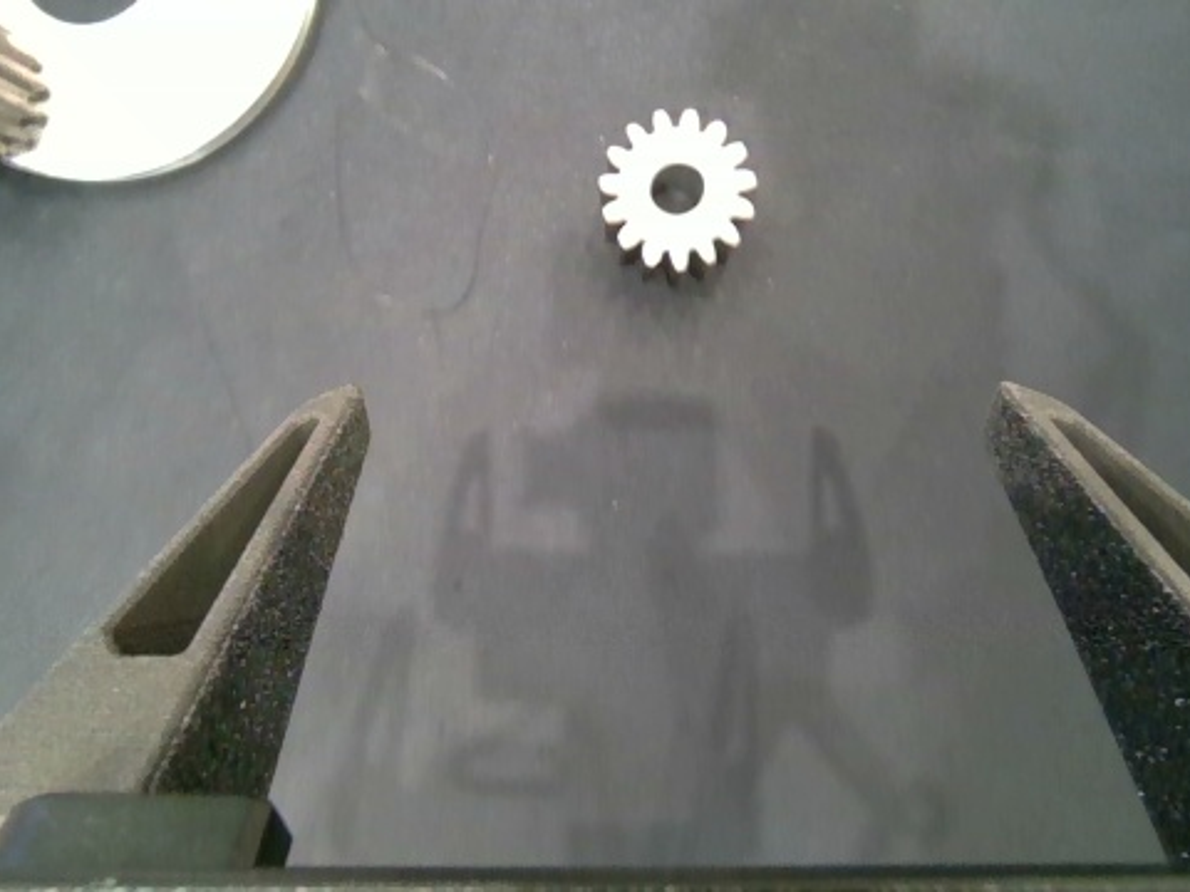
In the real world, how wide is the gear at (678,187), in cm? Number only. 4
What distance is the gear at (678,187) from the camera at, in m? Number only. 0.22
